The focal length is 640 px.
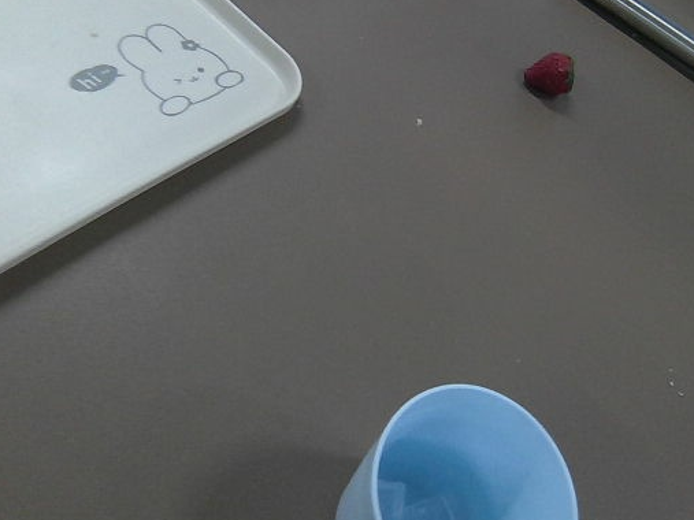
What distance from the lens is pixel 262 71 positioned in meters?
0.398

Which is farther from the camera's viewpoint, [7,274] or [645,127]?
[645,127]

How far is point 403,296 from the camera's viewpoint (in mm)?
346

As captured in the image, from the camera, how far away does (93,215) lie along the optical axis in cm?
30.9

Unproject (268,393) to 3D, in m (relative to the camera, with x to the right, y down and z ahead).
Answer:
(-0.036, 0.061, 0.297)

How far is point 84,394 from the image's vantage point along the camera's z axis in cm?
27.4

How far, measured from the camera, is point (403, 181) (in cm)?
38.9

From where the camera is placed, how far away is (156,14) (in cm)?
39.7

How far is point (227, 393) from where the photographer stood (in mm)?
292

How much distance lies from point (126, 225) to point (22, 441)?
4.29 inches

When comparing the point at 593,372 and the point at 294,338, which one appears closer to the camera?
the point at 294,338

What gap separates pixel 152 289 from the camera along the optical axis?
307mm

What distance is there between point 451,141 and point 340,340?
17.1 centimetres

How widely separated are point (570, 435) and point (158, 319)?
21.7 centimetres

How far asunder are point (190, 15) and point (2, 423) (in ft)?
0.870

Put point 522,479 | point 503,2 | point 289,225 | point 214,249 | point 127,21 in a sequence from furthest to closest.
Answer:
1. point 503,2
2. point 127,21
3. point 289,225
4. point 214,249
5. point 522,479

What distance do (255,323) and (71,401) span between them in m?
0.085

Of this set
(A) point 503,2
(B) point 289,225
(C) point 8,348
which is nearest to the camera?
(C) point 8,348

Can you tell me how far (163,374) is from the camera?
0.288m

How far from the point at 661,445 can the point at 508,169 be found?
19.2 centimetres

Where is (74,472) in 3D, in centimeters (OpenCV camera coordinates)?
(-10.7, 8.4, 25.9)

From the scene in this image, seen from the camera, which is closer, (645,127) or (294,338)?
(294,338)

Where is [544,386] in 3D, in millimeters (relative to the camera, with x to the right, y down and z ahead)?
(107, 69, 343)
